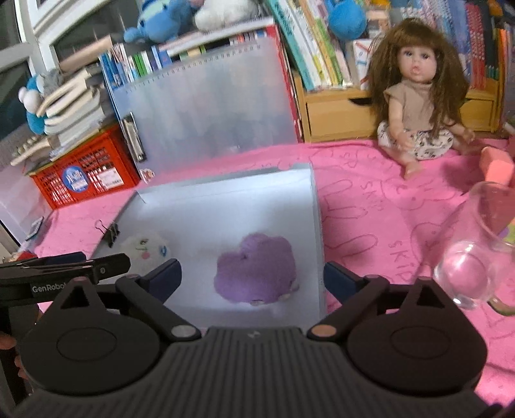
How wide is the purple plush at column 256, row 268 where the fingers would close on it? Tell me briefly.

7 centimeters

Please estimate how far the purple plush at column 256, row 268 lies from the long-haired doll at column 418, row 96. Tell me briefly.

~35 centimeters

